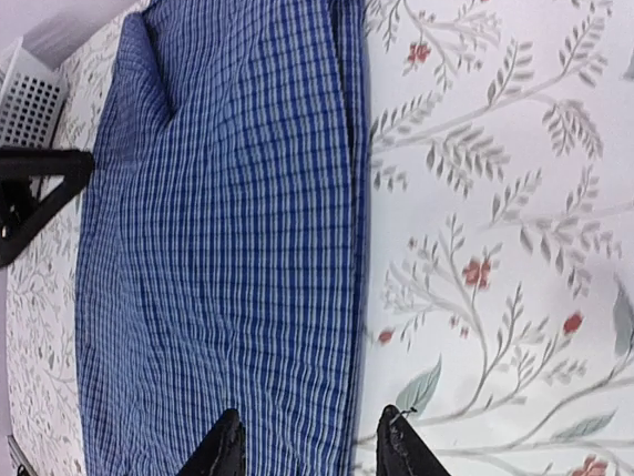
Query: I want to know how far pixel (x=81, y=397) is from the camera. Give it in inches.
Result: I'd estimate 11.1 in.
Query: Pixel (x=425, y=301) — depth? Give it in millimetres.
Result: 162 mm.
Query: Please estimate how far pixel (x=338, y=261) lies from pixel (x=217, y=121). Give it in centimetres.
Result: Around 10.9 cm, point to point.
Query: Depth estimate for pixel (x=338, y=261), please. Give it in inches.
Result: I'd say 6.8 in.
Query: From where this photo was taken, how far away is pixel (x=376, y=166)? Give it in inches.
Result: Maybe 7.1 in.
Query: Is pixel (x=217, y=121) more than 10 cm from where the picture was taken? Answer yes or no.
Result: Yes.
